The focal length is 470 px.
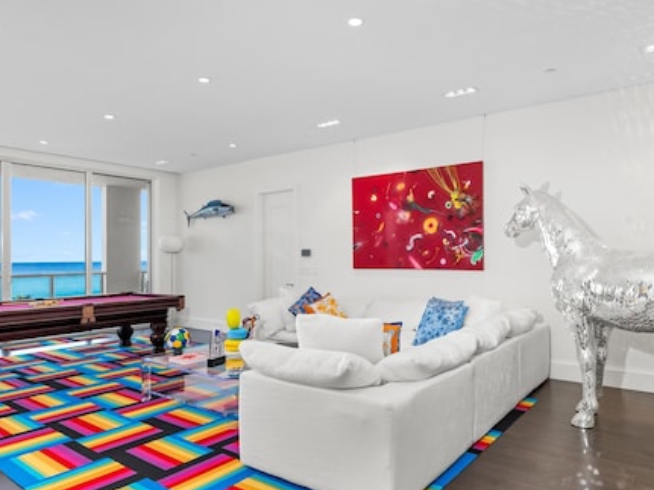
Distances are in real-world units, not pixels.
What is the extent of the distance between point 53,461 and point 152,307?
3.08 m

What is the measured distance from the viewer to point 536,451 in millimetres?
2782

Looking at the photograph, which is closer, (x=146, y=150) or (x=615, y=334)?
(x=615, y=334)

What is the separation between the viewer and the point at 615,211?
13.8 ft

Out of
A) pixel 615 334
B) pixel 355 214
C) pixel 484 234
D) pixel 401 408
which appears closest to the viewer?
pixel 401 408

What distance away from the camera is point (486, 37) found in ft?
10.6

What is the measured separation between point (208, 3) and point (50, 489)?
111 inches

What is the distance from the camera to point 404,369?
2.35 meters

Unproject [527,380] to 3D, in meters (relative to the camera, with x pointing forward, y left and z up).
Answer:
(3.80, -1.66, -1.12)

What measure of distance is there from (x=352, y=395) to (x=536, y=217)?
2335 millimetres

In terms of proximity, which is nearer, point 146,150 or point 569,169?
point 569,169

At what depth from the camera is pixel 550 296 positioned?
14.8ft

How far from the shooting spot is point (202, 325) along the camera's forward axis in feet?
26.2

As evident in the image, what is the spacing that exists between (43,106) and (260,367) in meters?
3.96

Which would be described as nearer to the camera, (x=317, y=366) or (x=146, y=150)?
(x=317, y=366)

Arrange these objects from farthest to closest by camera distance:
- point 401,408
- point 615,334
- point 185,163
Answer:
1. point 185,163
2. point 615,334
3. point 401,408

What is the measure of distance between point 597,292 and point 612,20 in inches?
68.0

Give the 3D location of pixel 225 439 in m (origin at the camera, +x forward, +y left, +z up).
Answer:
(3.05, 0.66, -1.27)

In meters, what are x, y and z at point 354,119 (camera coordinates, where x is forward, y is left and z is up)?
(5.18, -0.30, 1.36)

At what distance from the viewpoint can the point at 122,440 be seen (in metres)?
3.08

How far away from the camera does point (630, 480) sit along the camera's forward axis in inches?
94.1

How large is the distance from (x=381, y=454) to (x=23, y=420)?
9.39 feet

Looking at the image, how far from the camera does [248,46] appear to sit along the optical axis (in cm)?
345
